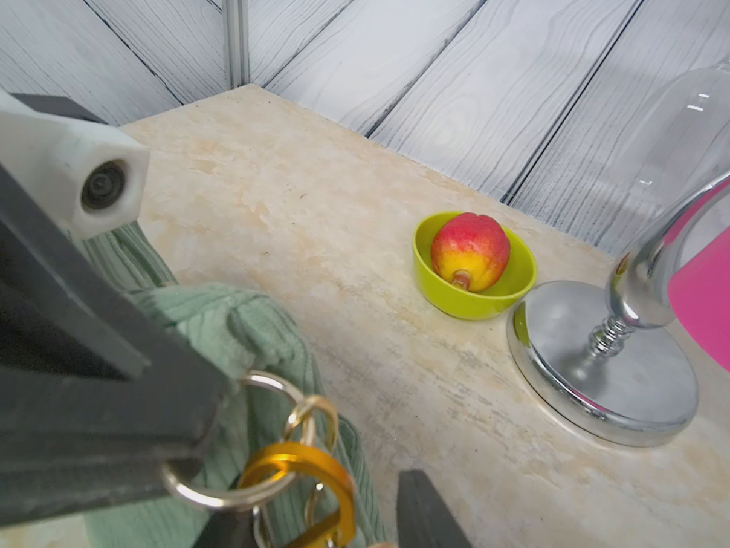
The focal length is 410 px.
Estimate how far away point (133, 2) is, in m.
0.528
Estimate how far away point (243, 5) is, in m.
0.618
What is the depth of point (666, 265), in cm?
27.3
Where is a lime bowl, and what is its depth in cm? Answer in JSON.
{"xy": [466, 305], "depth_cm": 34.1}
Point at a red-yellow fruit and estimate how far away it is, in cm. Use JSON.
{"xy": [470, 244], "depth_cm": 34.3}
